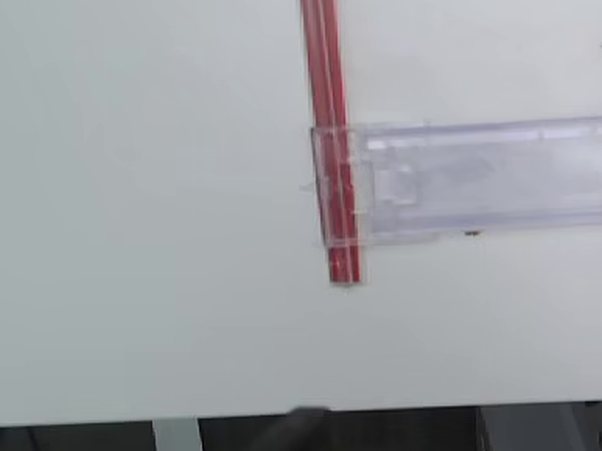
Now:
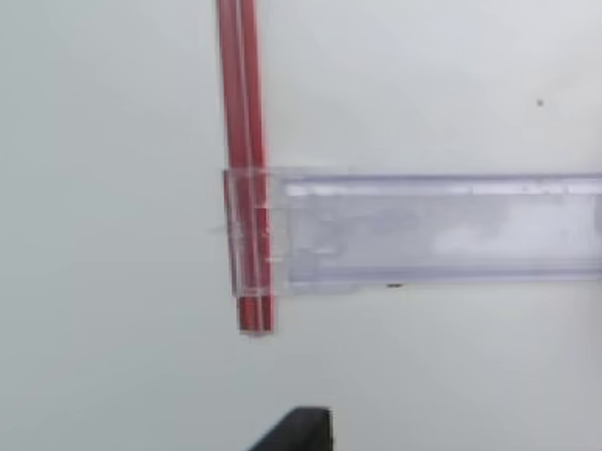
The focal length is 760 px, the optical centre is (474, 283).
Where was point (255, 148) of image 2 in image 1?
[338, 108]
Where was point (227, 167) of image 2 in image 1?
[314, 125]
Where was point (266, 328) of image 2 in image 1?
[355, 279]
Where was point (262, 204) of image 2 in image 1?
[346, 159]
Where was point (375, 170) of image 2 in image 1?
[450, 122]
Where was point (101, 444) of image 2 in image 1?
[209, 395]
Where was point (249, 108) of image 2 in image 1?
[332, 69]
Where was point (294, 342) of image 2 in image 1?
[381, 293]
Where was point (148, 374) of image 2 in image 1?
[249, 327]
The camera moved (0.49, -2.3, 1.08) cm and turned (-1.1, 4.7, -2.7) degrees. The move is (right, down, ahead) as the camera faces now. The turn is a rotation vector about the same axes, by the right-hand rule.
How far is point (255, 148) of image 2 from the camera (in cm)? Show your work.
Match in image 1: (338, 108)
Lens distortion: small
Corrected for the turn = (338, 108) rotated by (1.1, -4.7, 2.7) degrees = (281, 81)
Shift in y = 81 - 148 = -67 px
Pixels from centre = 81 - 283 = -202 px
Depth = (focal length · move down - pixels from centre · move ahead) / shift = (760 · (-2.3) - (-202) · 1.08) / (-67) = (-1748 - (-218.16)) / (-67) = -1529.84 / (-67) = 22.8 cm
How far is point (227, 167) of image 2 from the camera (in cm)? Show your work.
Match in image 1: (314, 125)
Lens distortion: small
Corrected for the turn = (314, 125) rotated by (1.1, -4.7, 2.7) degrees = (255, 97)
Shift in y = 97 - 167 = -70 px
Pixels from centre = 97 - 283 = -186 px
Depth = (focal length · move down - pixels from centre · move ahead) / shift = (760 · (-2.3) - (-186) · 1.08) / (-70) = (-1748 - (-200.88)) / (-70) = -1547.12 / (-70) = 22.1 cm
